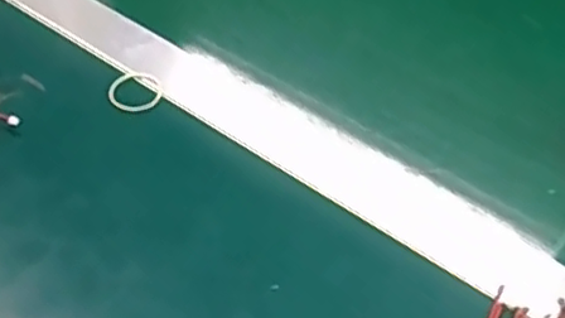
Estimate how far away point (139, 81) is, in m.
0.473
